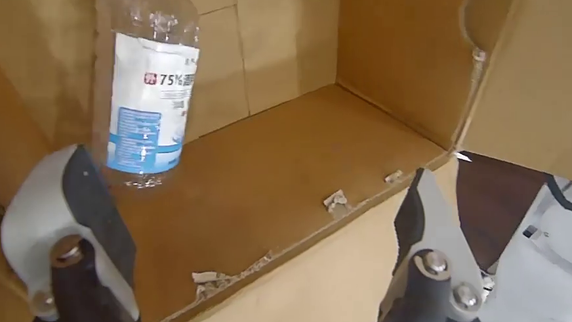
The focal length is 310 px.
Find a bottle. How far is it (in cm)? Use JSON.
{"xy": [147, 22], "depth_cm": 18.5}
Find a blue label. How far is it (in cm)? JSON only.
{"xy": [135, 152], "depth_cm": 21.0}
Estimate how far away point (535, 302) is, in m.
0.36
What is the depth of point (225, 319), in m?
0.19
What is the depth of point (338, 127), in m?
0.30
